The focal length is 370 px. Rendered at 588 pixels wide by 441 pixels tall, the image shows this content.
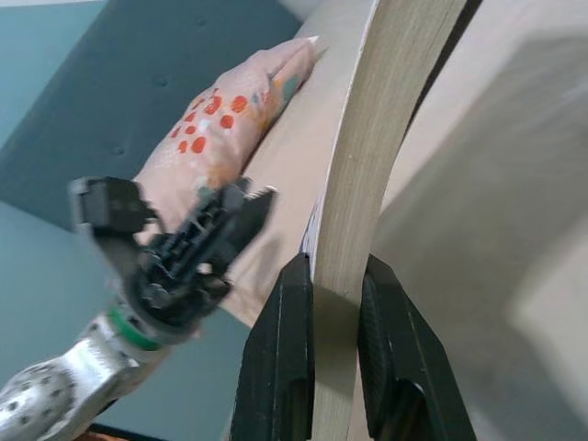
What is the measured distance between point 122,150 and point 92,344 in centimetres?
75.8

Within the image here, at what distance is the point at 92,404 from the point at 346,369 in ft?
0.765

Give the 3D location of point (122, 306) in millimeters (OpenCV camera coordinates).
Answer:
(-112, 57, 244)

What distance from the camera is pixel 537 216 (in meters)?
0.162

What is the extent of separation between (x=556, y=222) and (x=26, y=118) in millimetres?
1031

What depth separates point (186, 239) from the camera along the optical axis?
0.239 meters

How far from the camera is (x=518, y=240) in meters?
0.163

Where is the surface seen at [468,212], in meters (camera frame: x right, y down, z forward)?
(0.091, -0.003, 0.197)

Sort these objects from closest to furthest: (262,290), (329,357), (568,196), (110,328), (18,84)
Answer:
(329,357)
(568,196)
(110,328)
(262,290)
(18,84)

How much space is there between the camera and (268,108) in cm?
73.5

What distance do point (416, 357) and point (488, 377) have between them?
95mm

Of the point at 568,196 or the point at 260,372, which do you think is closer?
the point at 260,372

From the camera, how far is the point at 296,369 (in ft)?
0.214

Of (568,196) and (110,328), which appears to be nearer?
(568,196)

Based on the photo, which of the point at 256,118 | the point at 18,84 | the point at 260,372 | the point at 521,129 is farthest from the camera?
the point at 18,84

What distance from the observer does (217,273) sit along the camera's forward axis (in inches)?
9.68

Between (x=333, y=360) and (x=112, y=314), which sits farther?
(x=112, y=314)

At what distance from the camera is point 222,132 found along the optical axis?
70.1 cm

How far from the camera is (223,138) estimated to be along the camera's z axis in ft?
2.296

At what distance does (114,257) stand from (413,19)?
24.2 centimetres

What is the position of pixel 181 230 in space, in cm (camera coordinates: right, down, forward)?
(-7.2, 0.8, 24.1)

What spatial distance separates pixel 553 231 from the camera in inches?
5.96
